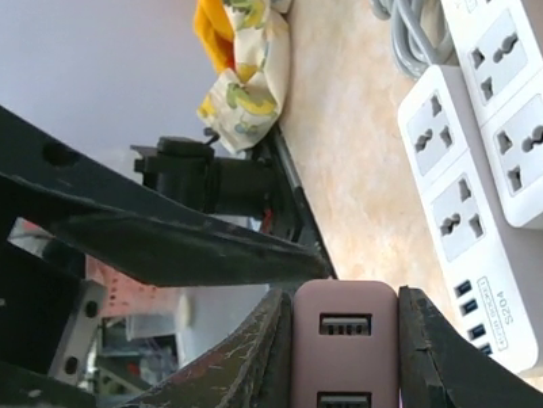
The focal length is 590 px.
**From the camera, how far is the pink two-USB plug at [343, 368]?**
13.1 centimetres.

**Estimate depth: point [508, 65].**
25.2 centimetres.

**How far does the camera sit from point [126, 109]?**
90.1 centimetres.

